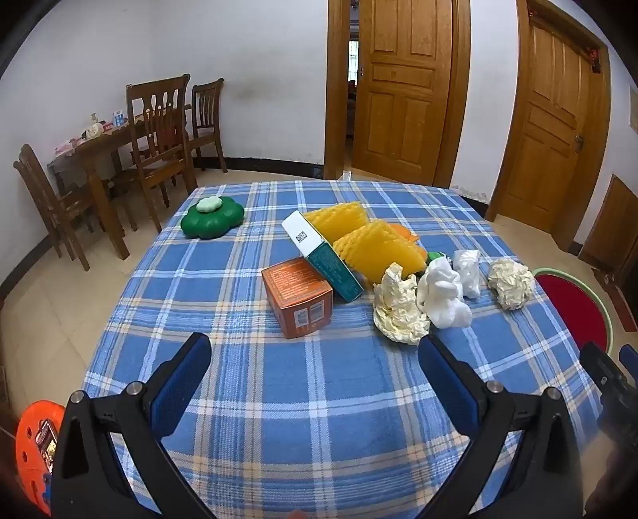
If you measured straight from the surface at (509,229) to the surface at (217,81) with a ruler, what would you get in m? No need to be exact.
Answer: 2.7
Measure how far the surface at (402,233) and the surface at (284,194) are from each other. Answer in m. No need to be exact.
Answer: 0.2
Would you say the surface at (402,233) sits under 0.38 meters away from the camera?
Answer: yes
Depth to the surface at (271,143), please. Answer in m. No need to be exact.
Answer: 1.8
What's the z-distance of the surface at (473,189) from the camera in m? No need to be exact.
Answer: 1.5
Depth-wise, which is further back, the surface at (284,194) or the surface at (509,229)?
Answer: surface at (509,229)
